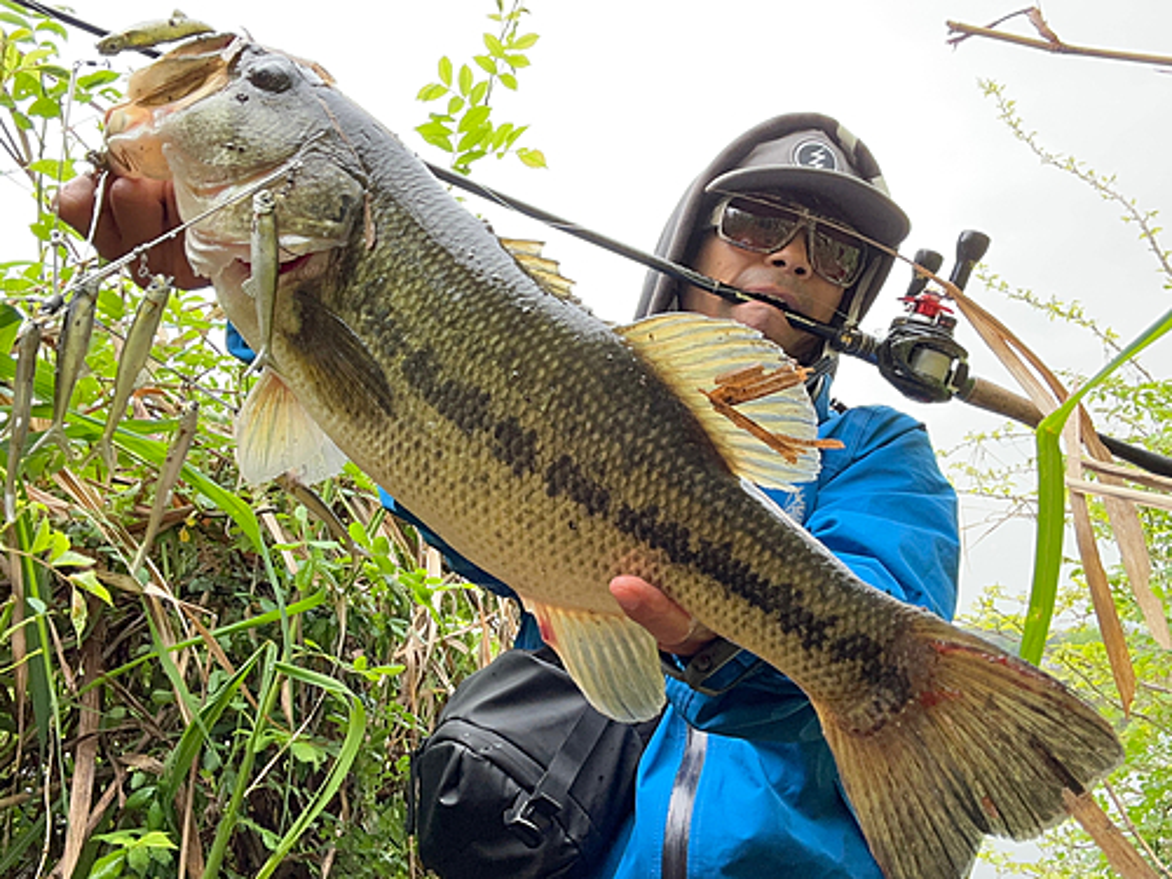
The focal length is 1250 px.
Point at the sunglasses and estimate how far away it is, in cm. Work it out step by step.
Position in the image: (784, 228)
Opposite edges: (718, 209), (863, 263)
Size in the image = sqrt((863 - 718)^2 + (263 - 209)^2) = 155 px
Actual size ≈ 13.5 cm
Distance from the camera = focal length * actual size / size in the image = 1250 * 13.5 / 155 = 108.9 cm
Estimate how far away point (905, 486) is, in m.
0.89
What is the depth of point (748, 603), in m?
0.67
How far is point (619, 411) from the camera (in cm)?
65.6
